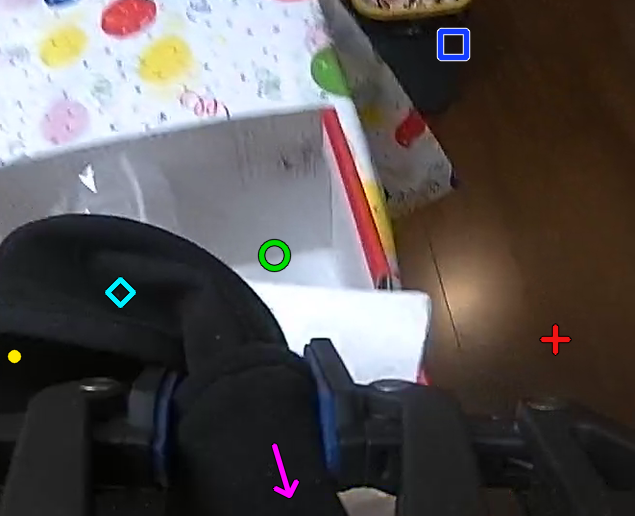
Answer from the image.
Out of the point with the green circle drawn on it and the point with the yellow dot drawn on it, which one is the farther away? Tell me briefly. It would be the point with the green circle drawn on it.
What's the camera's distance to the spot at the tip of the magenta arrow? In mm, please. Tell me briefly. The spot at the tip of the magenta arrow sits about 95 millimeters away.
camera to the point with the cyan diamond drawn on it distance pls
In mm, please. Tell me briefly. That's 139 millimeters.
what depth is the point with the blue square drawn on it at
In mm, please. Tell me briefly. Close to 1295 millimeters.
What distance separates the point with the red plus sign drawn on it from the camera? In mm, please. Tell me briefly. I'd estimate 1142 millimeters.
